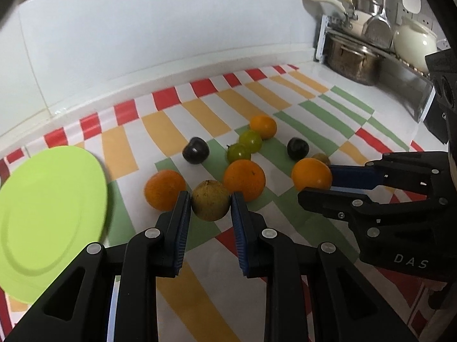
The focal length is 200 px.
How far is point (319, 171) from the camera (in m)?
0.135
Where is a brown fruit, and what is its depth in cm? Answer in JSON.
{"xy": [209, 197], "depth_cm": 11.9}
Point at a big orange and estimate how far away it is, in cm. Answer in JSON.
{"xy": [161, 190], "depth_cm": 16.6}
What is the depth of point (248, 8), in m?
0.337
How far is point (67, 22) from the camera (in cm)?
18.5
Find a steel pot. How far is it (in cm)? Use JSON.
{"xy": [348, 58], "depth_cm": 41.8}
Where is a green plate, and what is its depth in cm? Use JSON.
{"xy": [48, 211], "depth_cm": 16.5}
